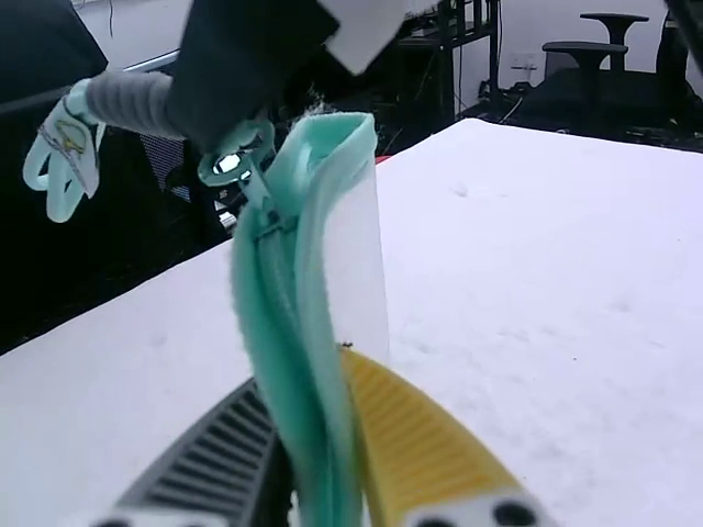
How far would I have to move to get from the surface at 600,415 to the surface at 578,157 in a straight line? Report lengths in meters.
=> About 0.408 meters.
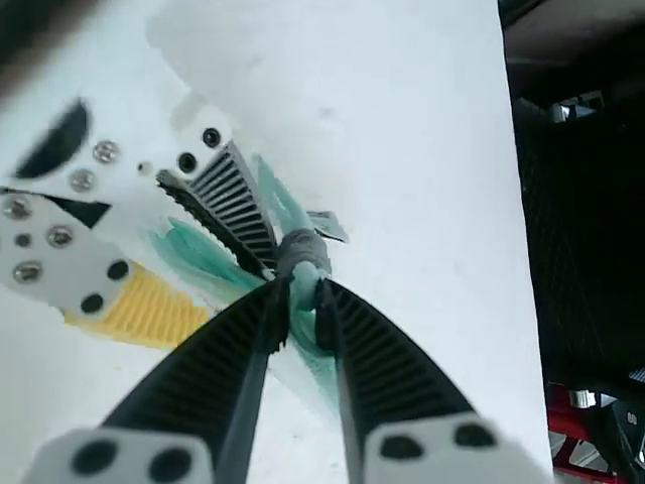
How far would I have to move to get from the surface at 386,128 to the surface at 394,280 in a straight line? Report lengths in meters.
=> About 0.137 meters.
